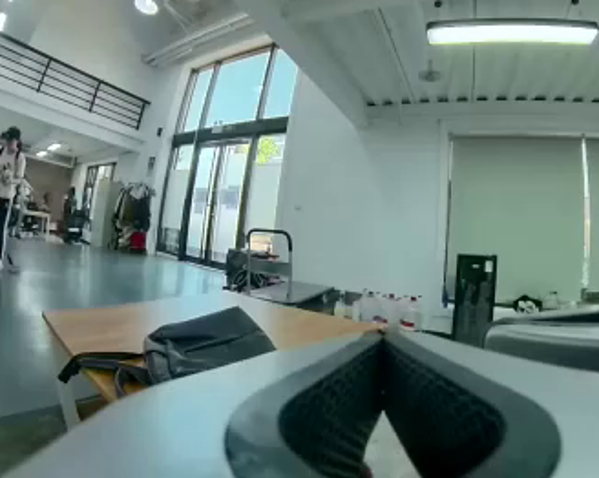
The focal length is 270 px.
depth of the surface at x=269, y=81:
477 cm
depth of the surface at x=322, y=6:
159 cm
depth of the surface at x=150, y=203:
606 cm
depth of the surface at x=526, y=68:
176 cm
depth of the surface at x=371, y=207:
342 cm
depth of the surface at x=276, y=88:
467 cm
